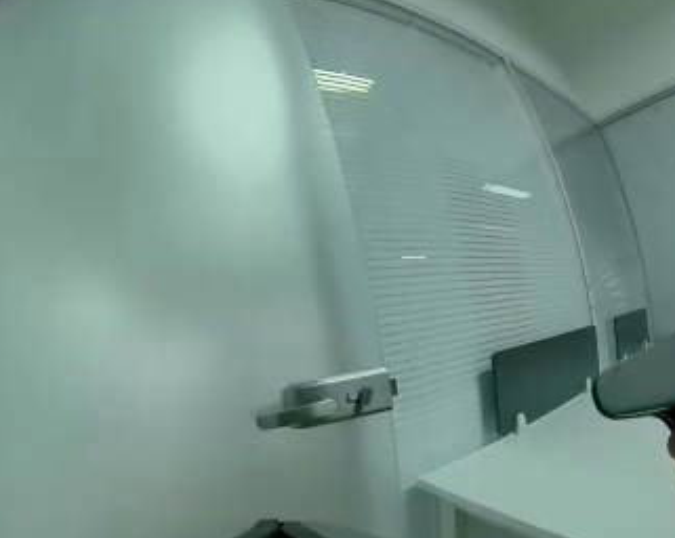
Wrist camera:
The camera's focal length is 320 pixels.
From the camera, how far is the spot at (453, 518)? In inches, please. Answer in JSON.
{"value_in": 21.0}
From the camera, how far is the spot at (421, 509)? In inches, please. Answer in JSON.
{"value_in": 23.4}
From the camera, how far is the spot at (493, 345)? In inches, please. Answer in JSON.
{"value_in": 33.1}
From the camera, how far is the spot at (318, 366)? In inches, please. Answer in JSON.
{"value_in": 22.8}
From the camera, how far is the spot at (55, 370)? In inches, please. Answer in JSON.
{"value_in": 13.8}
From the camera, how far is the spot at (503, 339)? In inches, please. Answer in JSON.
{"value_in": 34.2}
